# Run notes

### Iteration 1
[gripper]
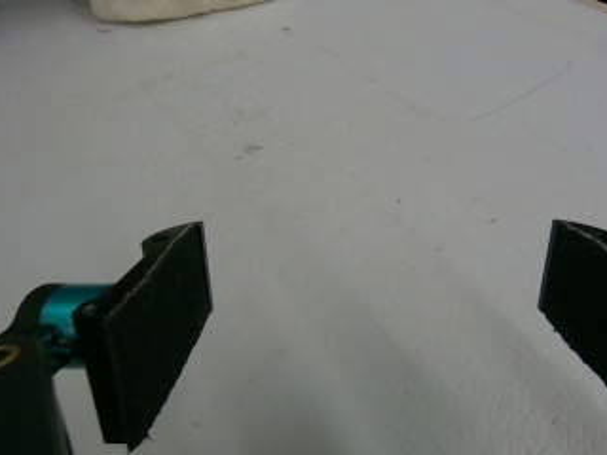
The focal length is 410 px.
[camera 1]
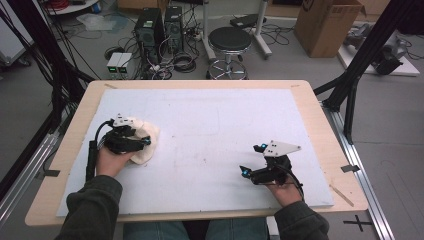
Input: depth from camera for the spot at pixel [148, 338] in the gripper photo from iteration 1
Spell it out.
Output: Three inches.
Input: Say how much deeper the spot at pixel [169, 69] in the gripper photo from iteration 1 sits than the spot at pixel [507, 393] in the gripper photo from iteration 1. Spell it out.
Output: Six inches.

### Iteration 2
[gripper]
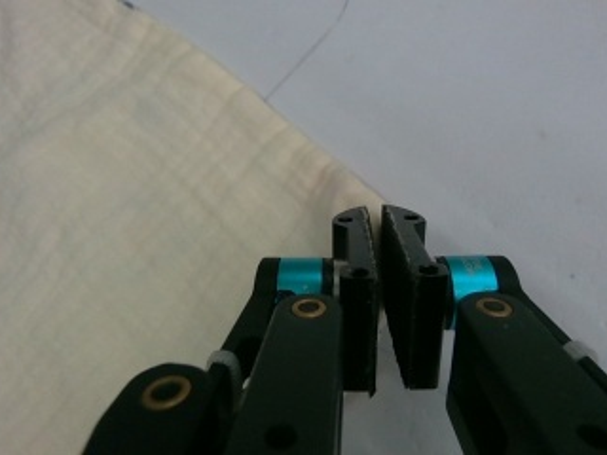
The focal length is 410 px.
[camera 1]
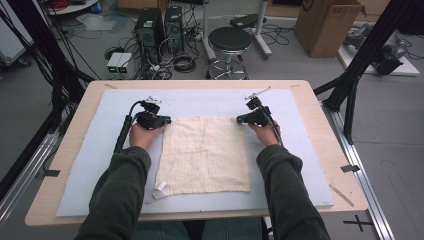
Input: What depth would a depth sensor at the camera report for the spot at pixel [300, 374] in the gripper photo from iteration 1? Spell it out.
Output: Six inches.
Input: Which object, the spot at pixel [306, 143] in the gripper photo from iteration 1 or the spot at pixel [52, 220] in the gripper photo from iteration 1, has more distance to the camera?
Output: The spot at pixel [306, 143] in the gripper photo from iteration 1.

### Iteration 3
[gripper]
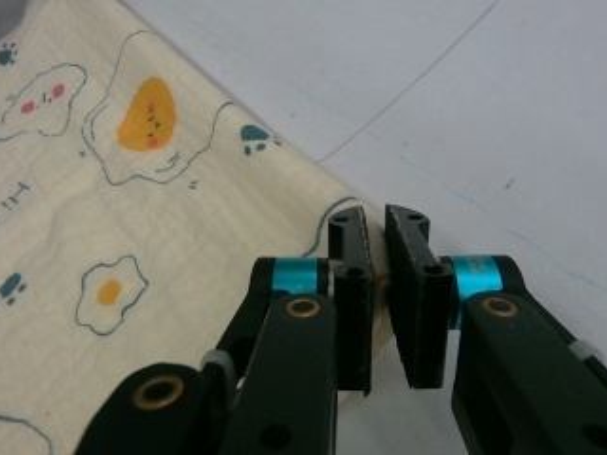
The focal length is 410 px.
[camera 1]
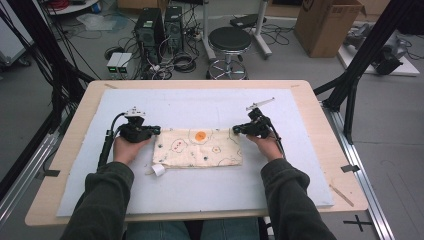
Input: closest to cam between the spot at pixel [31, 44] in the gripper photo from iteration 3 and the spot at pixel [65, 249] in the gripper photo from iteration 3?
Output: The spot at pixel [65, 249] in the gripper photo from iteration 3.
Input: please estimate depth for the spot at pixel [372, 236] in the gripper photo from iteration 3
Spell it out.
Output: Four inches.
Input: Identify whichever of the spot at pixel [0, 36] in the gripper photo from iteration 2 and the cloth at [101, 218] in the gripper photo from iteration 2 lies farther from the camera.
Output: The spot at pixel [0, 36] in the gripper photo from iteration 2.
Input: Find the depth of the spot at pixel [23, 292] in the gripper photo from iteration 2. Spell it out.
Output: Six inches.
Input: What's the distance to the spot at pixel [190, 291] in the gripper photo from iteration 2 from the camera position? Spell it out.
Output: Five inches.
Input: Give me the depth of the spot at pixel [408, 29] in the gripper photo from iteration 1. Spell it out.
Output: Twelve inches.
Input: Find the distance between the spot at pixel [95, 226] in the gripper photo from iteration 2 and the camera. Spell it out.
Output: Six inches.
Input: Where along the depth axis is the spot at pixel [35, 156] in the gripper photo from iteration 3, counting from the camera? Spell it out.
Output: Eight inches.
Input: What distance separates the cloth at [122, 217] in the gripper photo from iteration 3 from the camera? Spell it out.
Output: Seven inches.
